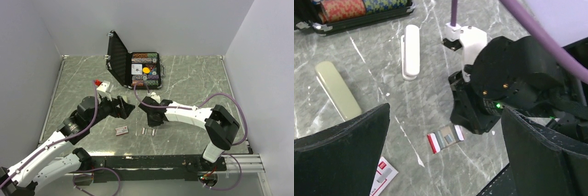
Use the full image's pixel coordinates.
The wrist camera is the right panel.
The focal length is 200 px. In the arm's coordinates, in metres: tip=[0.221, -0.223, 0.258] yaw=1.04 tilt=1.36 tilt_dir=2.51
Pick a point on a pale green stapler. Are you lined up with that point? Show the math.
Pale green stapler: at (338, 89)
Spot straight below the gripper: (389, 150)
Gap right in the picture: about -0.097 m
Gap up in the picture: about 0.078 m
Picture right, in the arm's axes = (cos(yaw), sin(yaw)) = (cos(1.04), sin(1.04)) = (0.506, 0.862)
Picture up, in the arm's axes = (-sin(yaw), cos(yaw)) = (-0.862, 0.506)
Move = gap right * picture right + gap up * picture up = -0.097 * (0.506, 0.862) + 0.078 * (-0.862, 0.506) = (-0.116, -0.044) m
New position = tip + move = (0.221, -0.223) + (-0.116, -0.044) = (0.105, -0.267) m
Length of the move = sqrt((-0.116)^2 + (-0.044)^2) = 0.124 m
Lined up (within 0.02 m)? 0.124 >= 0.02, so no
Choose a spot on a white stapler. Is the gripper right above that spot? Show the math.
White stapler: at (411, 58)
Spot straight below the gripper: (389, 150)
Gap right in the picture: about 0.009 m
Gap up in the picture: about 0.166 m
Picture right, in the arm's axes = (cos(yaw), sin(yaw)) = (cos(1.04), sin(1.04)) = (0.506, 0.862)
Picture up, in the arm's axes = (-sin(yaw), cos(yaw)) = (-0.862, 0.506)
Move = gap right * picture right + gap up * picture up = 0.009 * (0.506, 0.862) + 0.166 * (-0.862, 0.506) = (-0.139, 0.092) m
New position = tip + move = (0.221, -0.223) + (-0.139, 0.092) = (0.082, -0.131) m
Length of the move = sqrt((-0.139)^2 + 0.092^2) = 0.167 m
Lined up (within 0.02 m)? 0.167 >= 0.02, so no
